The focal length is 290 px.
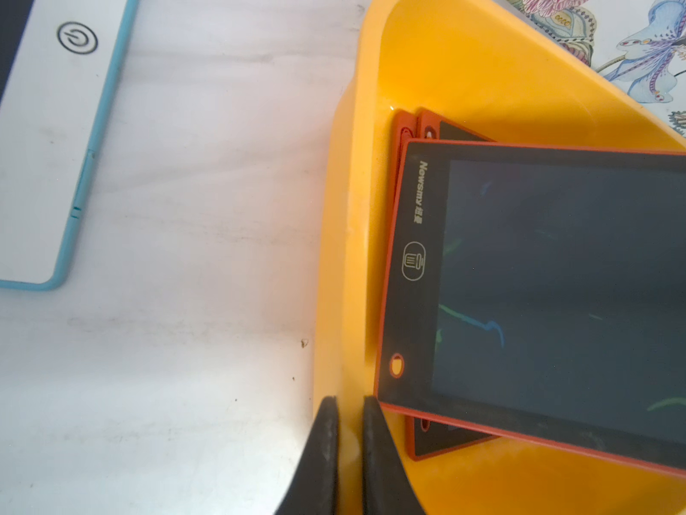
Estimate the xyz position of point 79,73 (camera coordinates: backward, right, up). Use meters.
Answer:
(-0.121, -0.109, 0.071)

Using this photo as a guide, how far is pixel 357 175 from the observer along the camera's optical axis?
0.093 m

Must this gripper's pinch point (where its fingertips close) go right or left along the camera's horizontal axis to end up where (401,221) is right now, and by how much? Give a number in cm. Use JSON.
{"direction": "right", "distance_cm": 2.9}

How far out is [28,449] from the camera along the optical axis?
0.110 meters

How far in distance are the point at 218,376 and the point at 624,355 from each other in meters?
0.188

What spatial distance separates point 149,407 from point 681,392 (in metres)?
0.231

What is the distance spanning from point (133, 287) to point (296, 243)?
0.074m

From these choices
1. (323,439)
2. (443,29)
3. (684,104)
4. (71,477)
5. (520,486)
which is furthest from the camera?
(684,104)

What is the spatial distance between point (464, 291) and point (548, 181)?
7.4 cm

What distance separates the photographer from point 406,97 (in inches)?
6.93

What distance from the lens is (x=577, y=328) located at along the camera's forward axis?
136mm

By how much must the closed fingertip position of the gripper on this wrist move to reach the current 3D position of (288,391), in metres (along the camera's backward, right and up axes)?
(-0.053, -0.031, -0.015)

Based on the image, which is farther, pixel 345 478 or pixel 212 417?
pixel 212 417

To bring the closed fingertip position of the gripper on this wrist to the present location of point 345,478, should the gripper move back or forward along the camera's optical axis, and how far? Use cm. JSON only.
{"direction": "back", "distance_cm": 2.0}

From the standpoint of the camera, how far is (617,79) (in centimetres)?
36.6

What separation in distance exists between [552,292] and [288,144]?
0.511 ft

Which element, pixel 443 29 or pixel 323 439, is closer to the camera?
pixel 323 439

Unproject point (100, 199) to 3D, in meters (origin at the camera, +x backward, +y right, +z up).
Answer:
(-0.124, -0.102, 0.023)

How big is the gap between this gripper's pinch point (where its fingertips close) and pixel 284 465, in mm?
76

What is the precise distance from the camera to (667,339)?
0.128 metres

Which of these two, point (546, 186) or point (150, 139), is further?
point (546, 186)

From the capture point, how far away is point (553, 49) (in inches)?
6.12

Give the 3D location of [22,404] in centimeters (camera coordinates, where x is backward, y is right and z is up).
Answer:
(-11.0, -11.7, -5.0)

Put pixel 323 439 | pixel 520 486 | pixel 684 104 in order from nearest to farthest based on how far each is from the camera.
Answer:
pixel 323 439 < pixel 520 486 < pixel 684 104

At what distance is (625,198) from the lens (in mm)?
144

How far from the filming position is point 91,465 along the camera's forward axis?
117 mm

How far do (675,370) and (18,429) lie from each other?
0.876ft
